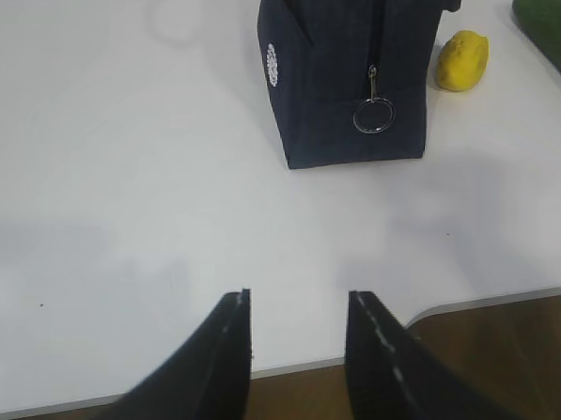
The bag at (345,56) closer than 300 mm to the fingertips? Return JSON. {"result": true}
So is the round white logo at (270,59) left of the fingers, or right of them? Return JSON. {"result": "left"}
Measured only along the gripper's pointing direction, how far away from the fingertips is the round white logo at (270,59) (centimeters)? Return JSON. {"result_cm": 31.7}
